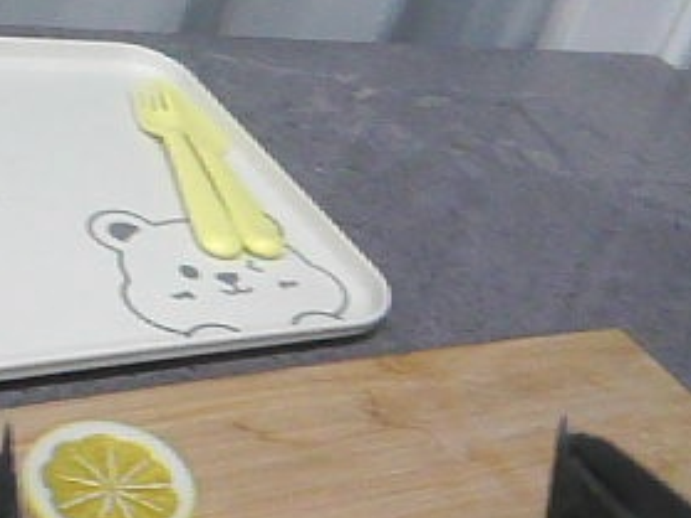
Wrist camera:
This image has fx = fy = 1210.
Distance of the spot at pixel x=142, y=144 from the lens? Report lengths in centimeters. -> 63.2 centimeters
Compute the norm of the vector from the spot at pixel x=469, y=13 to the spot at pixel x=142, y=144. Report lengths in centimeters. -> 40.5 centimeters
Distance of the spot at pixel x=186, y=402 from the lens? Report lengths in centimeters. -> 45.0 centimeters
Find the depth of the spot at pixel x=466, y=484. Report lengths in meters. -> 0.466 meters
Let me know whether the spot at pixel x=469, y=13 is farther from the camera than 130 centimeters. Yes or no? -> no
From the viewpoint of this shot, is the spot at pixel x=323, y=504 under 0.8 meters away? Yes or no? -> yes
